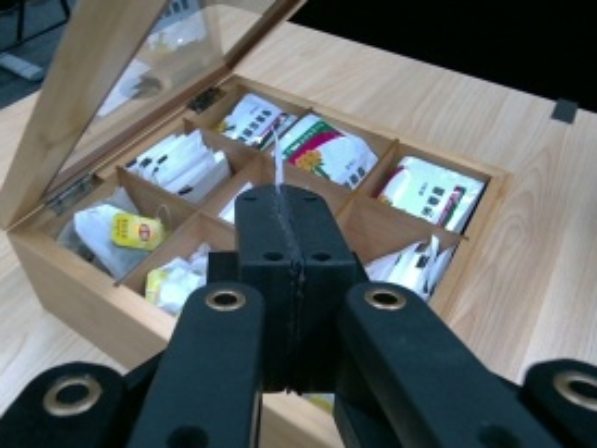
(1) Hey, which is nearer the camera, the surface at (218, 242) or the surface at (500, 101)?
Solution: The surface at (218, 242)
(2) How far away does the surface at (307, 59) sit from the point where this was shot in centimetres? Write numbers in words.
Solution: Fifty-nine centimetres
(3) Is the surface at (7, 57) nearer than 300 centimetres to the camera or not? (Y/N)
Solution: Y
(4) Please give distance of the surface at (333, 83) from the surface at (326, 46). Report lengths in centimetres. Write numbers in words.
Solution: Nine centimetres
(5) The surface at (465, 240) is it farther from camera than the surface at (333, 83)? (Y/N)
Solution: N
